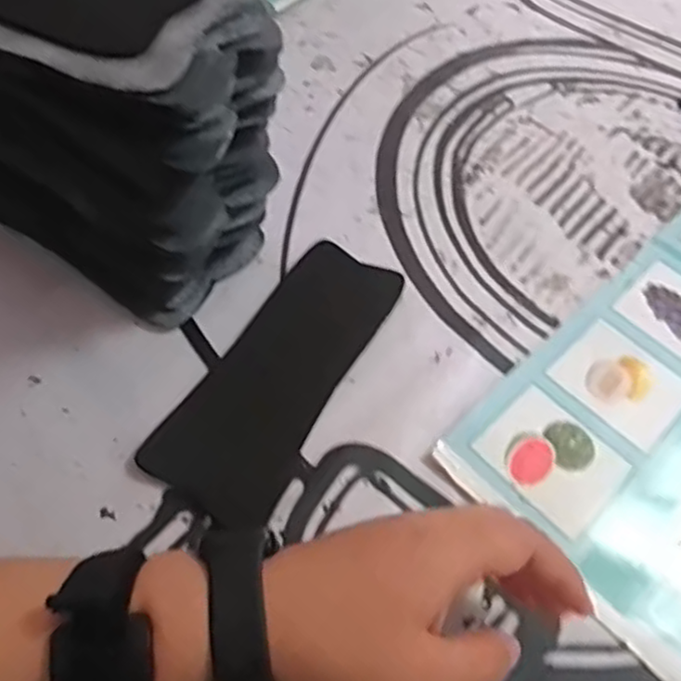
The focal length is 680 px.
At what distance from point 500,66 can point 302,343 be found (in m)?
0.33

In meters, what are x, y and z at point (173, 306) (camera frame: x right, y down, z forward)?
(-0.101, -0.021, 0.400)

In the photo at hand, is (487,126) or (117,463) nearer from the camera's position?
(117,463)

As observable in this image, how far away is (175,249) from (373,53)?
323 millimetres

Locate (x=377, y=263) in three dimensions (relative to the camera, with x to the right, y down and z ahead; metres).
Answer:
(0.023, -0.051, 0.446)

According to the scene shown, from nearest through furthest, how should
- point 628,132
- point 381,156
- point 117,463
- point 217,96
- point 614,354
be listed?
point 217,96, point 117,463, point 614,354, point 381,156, point 628,132

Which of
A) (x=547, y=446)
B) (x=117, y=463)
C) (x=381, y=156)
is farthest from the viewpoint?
(x=381, y=156)

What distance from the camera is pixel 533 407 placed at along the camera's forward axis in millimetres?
403

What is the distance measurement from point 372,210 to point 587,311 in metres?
0.15

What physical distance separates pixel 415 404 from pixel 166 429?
140 millimetres

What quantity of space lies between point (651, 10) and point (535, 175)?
302mm

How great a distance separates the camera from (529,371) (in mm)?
416

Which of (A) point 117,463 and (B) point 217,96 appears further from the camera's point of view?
(A) point 117,463

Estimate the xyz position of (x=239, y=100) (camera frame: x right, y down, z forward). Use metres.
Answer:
(-0.048, -0.115, 0.315)

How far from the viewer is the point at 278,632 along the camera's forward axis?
9.77 inches

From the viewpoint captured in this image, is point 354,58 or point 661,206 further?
point 354,58

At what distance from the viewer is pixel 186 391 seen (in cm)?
38.1

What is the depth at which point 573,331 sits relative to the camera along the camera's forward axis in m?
0.44

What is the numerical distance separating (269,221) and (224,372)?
0.12 meters

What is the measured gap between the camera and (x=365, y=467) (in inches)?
14.61

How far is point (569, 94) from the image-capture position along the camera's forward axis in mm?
575

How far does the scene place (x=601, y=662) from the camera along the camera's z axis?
0.34 meters

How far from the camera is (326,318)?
420 millimetres
